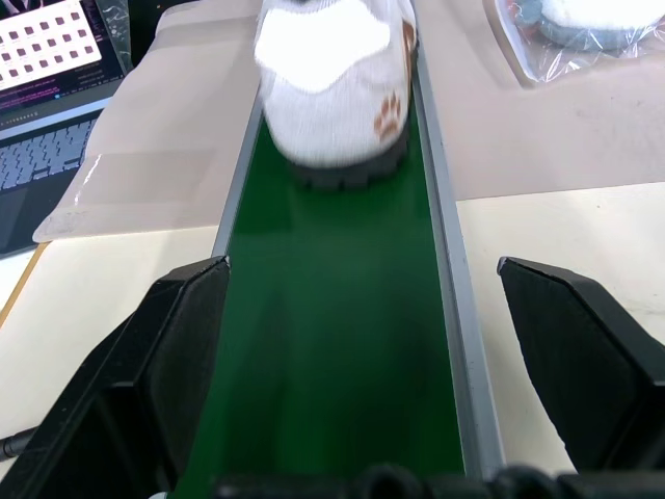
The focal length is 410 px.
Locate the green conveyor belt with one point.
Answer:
(333, 364)

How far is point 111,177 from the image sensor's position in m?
0.304

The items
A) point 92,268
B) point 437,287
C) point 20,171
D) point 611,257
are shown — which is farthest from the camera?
point 20,171

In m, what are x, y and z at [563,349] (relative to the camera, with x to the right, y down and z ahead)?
(0.045, 0.019, 0.077)

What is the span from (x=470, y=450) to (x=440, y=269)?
52 millimetres

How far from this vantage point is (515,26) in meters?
0.313

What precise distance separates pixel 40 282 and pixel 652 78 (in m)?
0.424

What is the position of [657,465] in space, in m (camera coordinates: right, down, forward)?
(0.048, 0.031, 0.058)

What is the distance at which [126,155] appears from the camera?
317mm

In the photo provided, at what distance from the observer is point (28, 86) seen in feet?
1.676

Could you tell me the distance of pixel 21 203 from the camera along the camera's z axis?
0.424 meters

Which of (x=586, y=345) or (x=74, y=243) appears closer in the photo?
(x=586, y=345)

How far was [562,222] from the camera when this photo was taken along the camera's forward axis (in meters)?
0.210

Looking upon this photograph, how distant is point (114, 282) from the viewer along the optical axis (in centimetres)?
24.0

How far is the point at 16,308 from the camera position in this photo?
240mm

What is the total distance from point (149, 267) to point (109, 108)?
0.207 meters

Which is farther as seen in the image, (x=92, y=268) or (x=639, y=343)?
(x=92, y=268)

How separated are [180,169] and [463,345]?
24.4 cm
